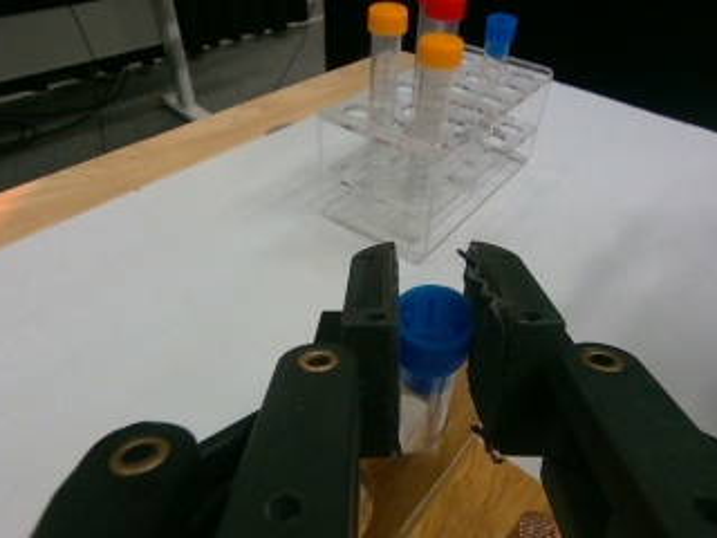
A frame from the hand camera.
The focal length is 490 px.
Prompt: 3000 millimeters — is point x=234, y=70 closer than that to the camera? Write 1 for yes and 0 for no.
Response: 1

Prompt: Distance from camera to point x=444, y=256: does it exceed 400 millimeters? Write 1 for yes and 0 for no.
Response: 0

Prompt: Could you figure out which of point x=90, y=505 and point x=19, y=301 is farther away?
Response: point x=19, y=301

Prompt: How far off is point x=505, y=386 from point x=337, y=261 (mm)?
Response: 221

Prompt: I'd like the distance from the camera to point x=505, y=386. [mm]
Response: 75

